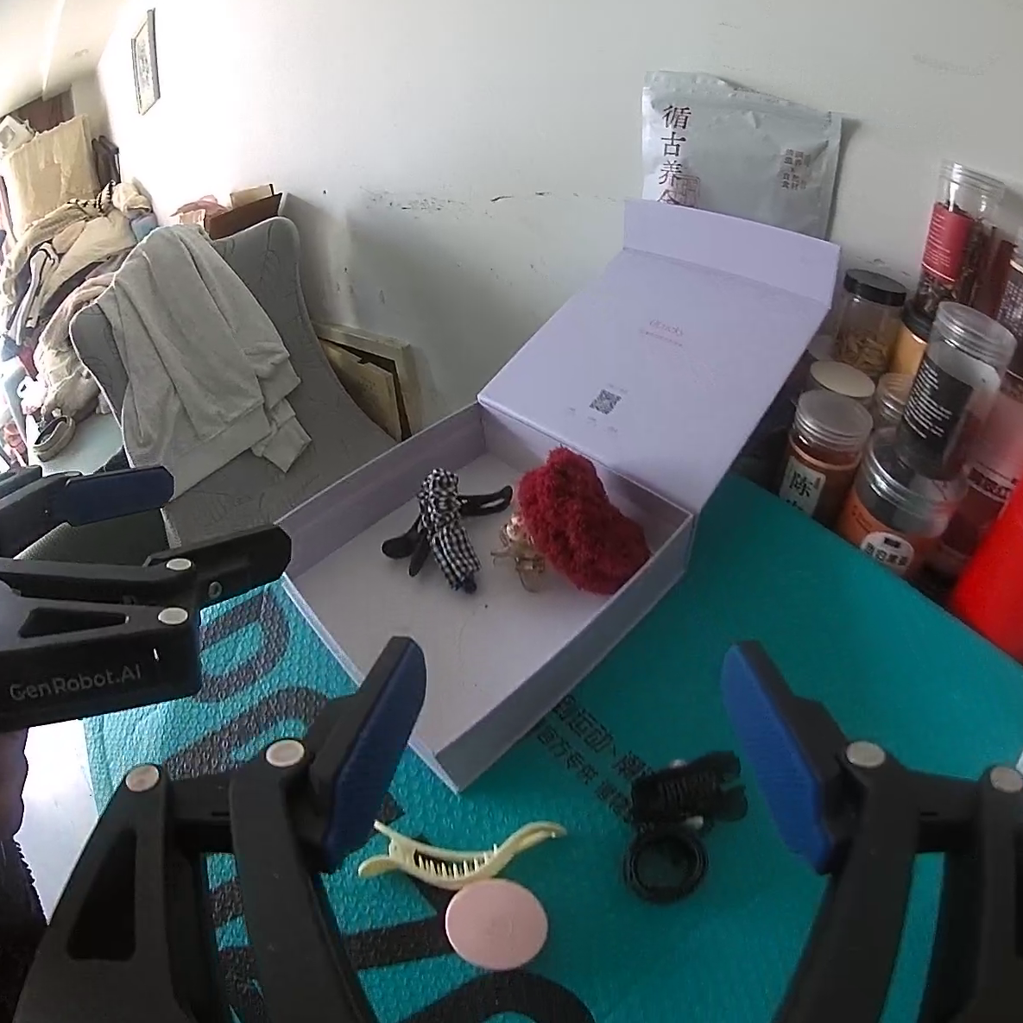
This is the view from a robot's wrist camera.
Suppose a laser rangefinder on the camera measures both. Which reflection returns later, the red pompom seen at (588, 540) or the pink round compact seen at (497, 922)? The red pompom
To focus on the red pompom seen at (588, 540) instead of the pink round compact seen at (497, 922), should a photographer set the lens nearer or farther? Farther
